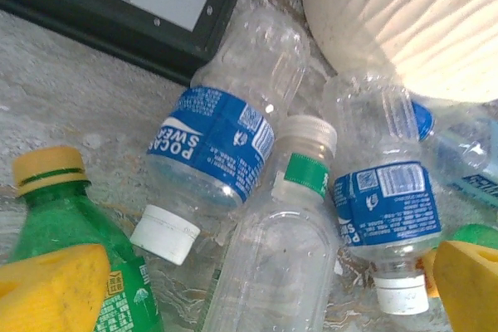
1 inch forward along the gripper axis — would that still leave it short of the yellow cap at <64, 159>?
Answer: Yes.
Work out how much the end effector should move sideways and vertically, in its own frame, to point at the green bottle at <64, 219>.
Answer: Left by 3.6 inches, down by 0.9 inches.
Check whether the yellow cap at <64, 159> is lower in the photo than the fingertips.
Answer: No.
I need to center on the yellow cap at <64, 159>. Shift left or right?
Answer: Left.
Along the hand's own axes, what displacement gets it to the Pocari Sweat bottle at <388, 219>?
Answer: Right by 2.9 inches, down by 2.2 inches, forward by 3.5 inches.
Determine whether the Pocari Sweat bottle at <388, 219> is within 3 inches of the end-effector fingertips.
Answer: No.
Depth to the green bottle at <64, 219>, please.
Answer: 5.7 inches.
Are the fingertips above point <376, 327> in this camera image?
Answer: Yes.
